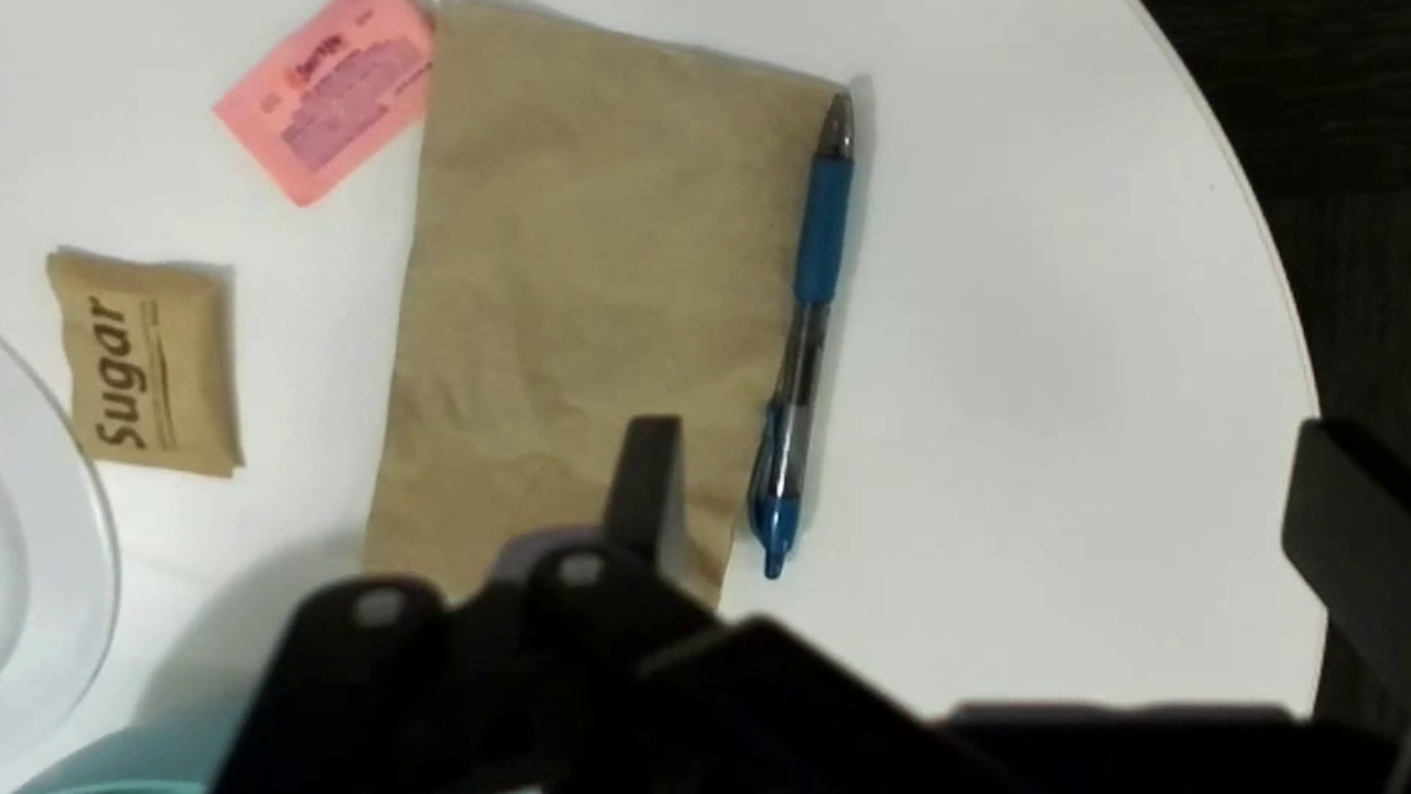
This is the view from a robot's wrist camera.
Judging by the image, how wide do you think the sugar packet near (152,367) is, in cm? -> 4.5
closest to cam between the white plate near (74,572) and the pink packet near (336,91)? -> pink packet
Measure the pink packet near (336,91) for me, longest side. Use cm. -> 6.1
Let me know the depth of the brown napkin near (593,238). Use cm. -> 29.4
